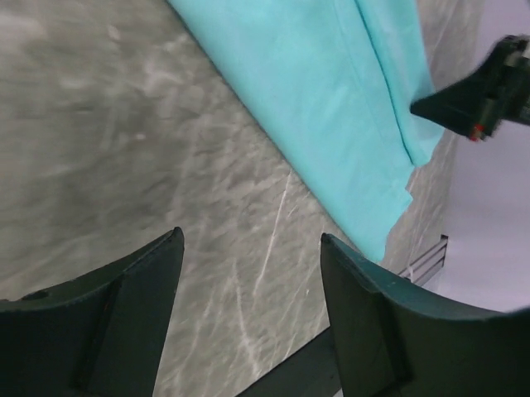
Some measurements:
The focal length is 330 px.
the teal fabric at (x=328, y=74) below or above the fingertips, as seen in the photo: Above
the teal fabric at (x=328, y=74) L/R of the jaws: Right
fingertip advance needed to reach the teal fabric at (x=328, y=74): 19.2 cm
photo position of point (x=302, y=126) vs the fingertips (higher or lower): Higher
